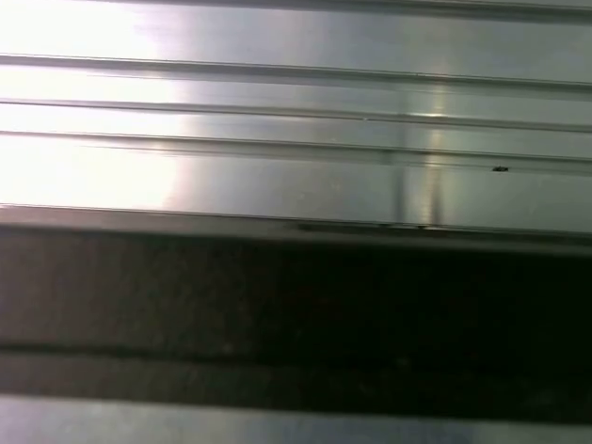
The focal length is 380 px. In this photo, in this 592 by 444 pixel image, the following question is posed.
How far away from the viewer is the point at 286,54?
19.8 cm

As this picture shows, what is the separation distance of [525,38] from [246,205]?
0.18m

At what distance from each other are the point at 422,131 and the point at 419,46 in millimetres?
44

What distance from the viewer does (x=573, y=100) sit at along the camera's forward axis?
204mm

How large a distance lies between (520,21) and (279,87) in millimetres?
134

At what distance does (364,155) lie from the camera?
8.23 inches

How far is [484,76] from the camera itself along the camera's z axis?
200mm

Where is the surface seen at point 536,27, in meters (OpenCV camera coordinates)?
(0.129, -0.104, 0.199)

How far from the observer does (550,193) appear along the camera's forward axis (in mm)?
210

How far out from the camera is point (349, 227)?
0.21 meters

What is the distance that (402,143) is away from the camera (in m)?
0.21

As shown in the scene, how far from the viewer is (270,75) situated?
201 mm

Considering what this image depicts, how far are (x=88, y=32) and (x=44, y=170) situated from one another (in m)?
0.08

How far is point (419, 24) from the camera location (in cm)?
19.8

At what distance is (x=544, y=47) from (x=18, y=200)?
0.991 ft

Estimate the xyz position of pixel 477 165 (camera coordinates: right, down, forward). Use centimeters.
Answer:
(10.2, -3.2, 20.9)

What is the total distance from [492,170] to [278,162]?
12.1cm

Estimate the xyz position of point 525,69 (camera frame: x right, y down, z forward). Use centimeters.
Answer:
(12.4, -8.3, 20.0)
